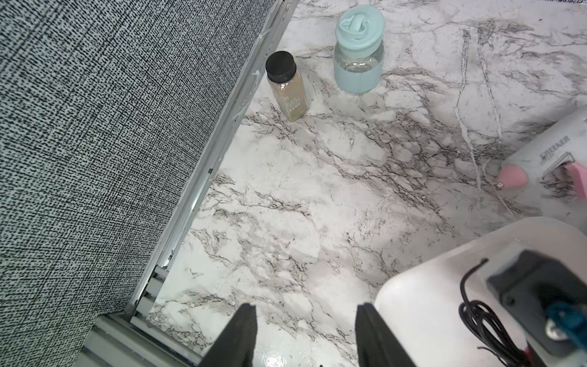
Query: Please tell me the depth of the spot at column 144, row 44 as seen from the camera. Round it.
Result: 0.33 m
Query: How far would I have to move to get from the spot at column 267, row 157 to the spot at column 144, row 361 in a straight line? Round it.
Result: 0.33 m
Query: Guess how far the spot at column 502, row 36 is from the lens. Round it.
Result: 0.38 m
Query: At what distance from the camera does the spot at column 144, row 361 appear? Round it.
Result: 0.35 m
